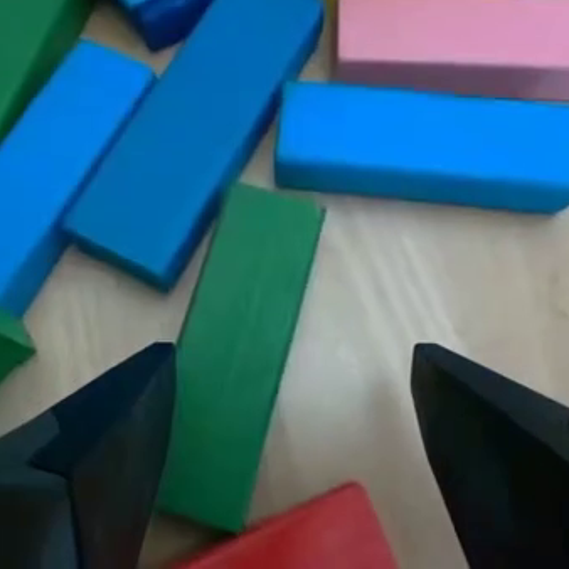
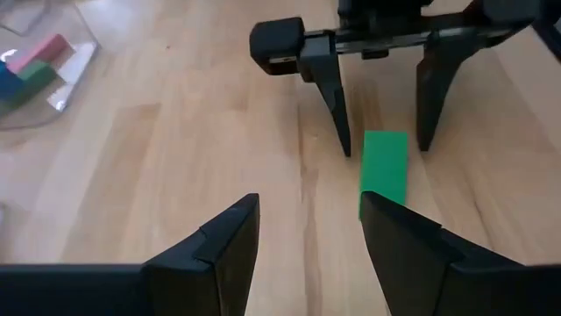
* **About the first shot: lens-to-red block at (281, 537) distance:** 118 millimeters
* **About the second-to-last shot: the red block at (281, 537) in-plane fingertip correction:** 3 millimeters left, then 40 millimeters down
